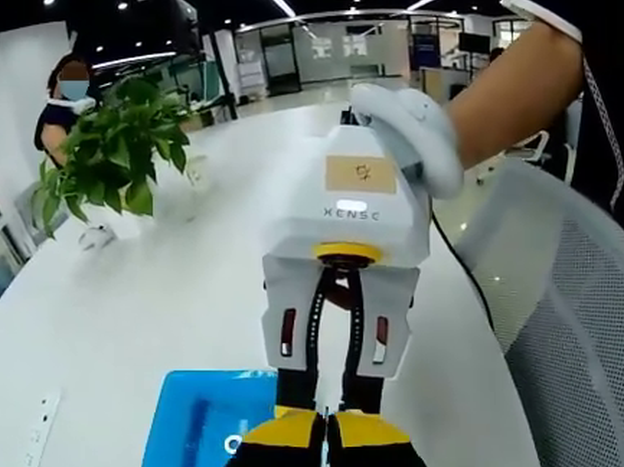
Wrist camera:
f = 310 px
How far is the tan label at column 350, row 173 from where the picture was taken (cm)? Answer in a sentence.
Measured from the camera, the tan label at column 350, row 173 is 10.3 centimeters away.
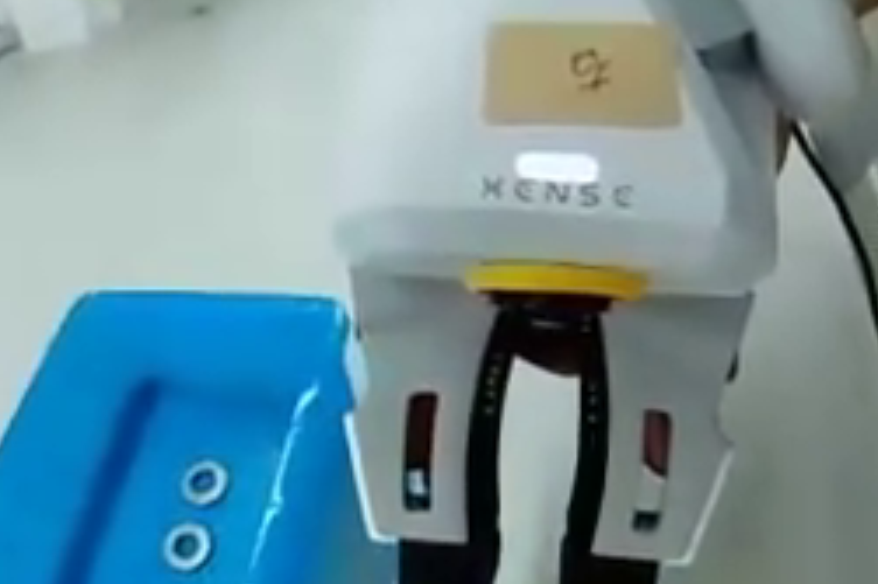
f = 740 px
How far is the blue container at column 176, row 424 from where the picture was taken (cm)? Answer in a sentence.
Measured from the camera, the blue container at column 176, row 424 is 28.1 centimeters away.
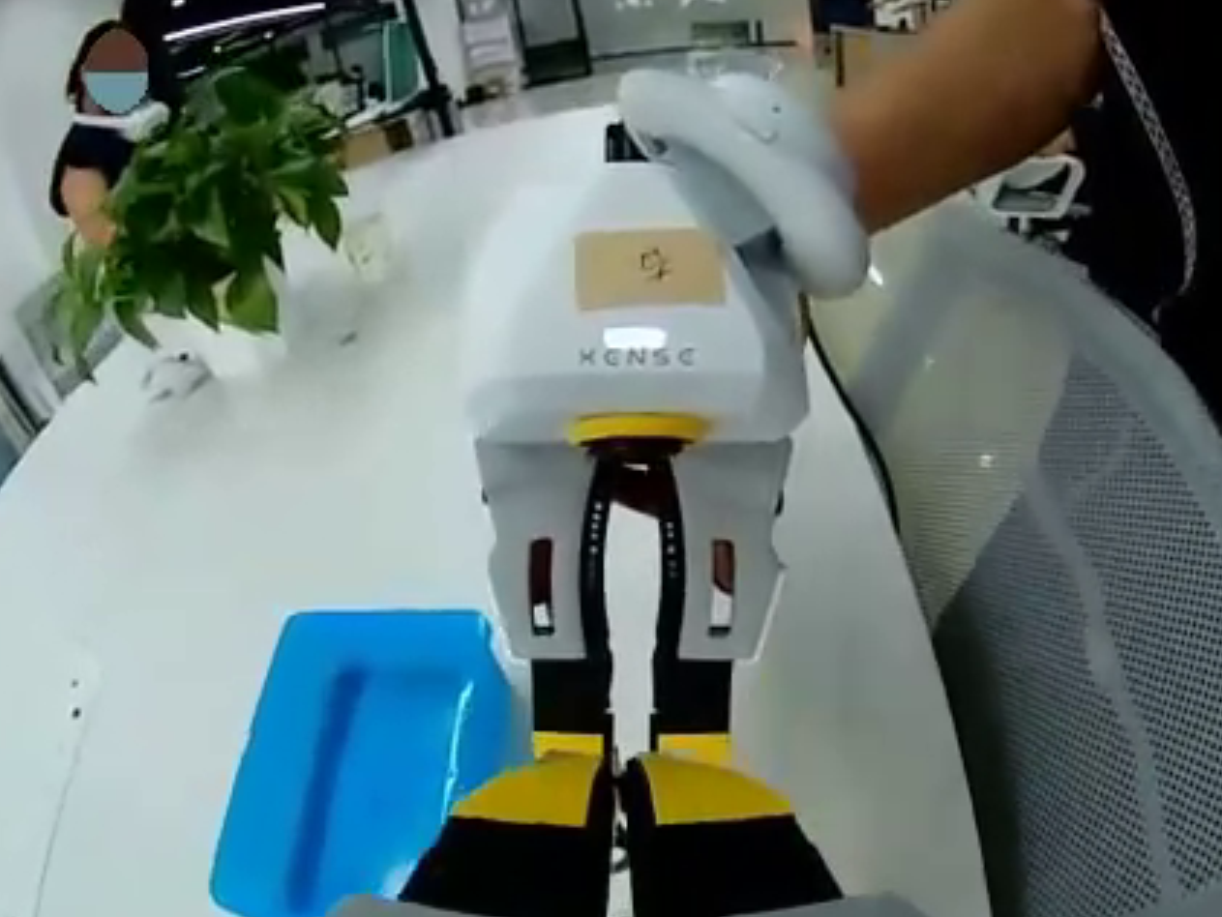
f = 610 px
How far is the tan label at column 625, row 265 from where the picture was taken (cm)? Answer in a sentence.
Measured from the camera, the tan label at column 625, row 265 is 9.8 centimeters away.
